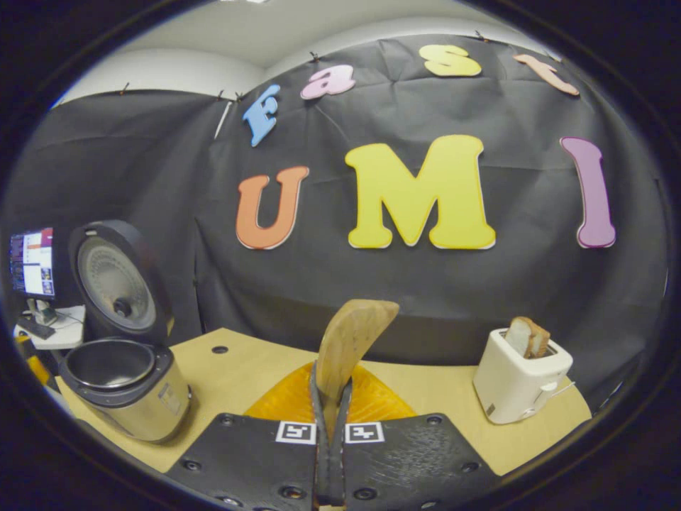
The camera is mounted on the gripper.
- How far does the camera sit from pixel (167, 370)?
- about 0.229 metres
- Along the viewing direction, how far away is pixel (436, 321)?
- about 0.499 metres
- Which one's further back, pixel (386, 350) or pixel (486, 362)?
- pixel (386, 350)
- Between pixel (330, 386) and pixel (467, 284), what's closest to the camera?
- pixel (330, 386)
